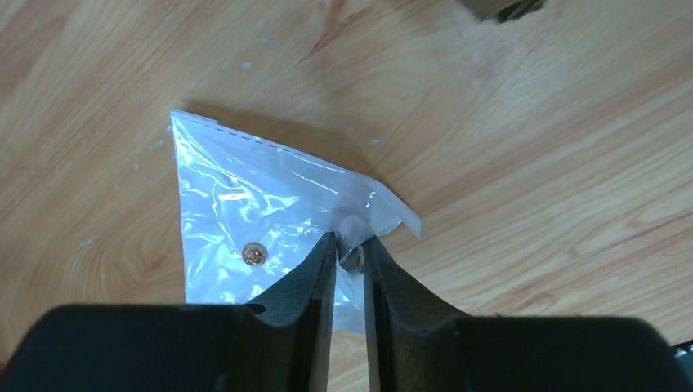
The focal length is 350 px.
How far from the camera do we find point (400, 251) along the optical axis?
15.4 centimetres

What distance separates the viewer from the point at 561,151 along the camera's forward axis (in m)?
0.130

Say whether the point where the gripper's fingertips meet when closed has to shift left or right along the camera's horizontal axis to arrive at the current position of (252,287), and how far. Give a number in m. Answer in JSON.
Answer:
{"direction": "left", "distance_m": 0.046}

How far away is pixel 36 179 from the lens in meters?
0.151

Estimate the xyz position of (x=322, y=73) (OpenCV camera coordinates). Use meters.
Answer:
(-0.011, -0.045, 0.124)

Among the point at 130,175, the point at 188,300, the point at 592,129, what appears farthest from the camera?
the point at 188,300

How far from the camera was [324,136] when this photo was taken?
0.440 feet

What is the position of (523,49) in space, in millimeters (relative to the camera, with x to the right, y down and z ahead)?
(57, -50, 116)

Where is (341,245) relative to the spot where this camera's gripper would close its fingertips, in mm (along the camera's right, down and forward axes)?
(-3, 2, -2)

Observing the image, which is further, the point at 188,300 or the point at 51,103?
the point at 188,300

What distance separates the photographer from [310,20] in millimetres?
117

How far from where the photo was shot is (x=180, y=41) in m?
0.123

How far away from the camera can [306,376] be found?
0.058 meters

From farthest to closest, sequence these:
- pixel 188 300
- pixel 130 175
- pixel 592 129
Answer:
pixel 188 300, pixel 130 175, pixel 592 129

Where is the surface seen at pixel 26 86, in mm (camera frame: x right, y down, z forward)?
(-125, -43, 134)

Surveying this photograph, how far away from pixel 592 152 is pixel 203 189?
0.152m

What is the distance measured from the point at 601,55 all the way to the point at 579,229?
0.067 m

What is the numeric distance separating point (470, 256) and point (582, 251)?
0.046 m

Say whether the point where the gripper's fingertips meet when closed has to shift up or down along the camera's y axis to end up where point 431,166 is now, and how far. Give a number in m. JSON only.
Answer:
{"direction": "up", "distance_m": 0.030}

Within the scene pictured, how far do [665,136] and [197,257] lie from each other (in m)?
0.192

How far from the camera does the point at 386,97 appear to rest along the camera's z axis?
0.414 ft

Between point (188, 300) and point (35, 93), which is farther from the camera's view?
point (188, 300)

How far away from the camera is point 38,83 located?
13.3cm

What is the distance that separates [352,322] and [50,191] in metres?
0.148

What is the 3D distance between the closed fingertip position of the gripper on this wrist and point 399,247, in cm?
2.2

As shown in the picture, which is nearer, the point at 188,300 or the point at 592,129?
the point at 592,129
